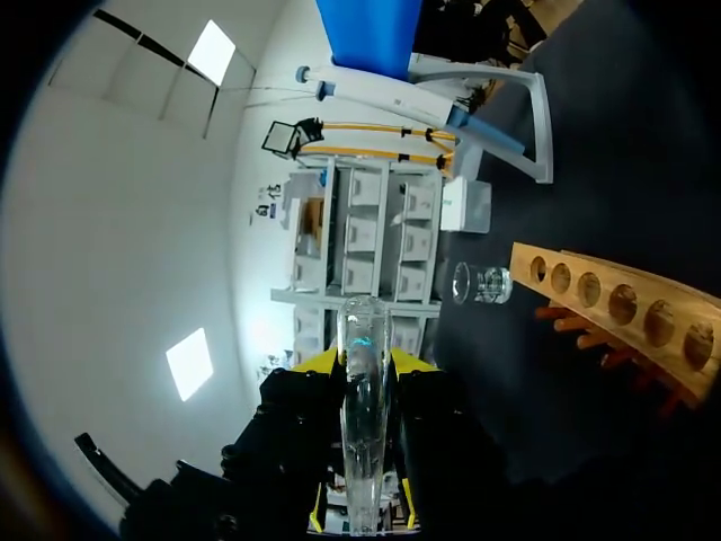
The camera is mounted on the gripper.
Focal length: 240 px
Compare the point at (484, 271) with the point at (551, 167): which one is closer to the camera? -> point at (551, 167)
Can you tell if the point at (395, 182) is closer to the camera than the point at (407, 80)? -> Nope
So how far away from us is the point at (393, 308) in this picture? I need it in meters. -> 1.87
